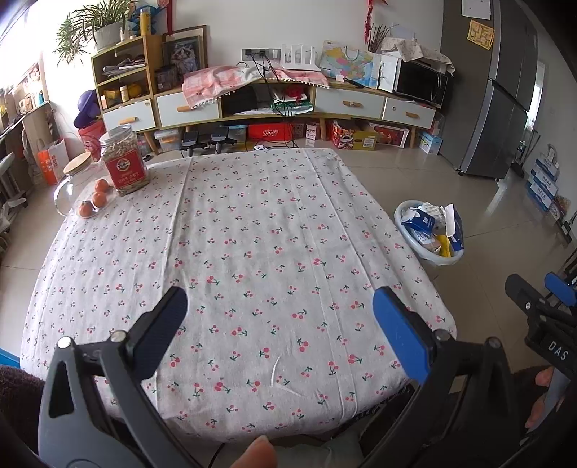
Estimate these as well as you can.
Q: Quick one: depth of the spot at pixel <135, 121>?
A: 1004 mm
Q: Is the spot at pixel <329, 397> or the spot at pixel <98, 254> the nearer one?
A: The spot at pixel <329, 397>
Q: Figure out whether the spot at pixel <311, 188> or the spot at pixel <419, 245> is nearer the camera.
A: The spot at pixel <419, 245>
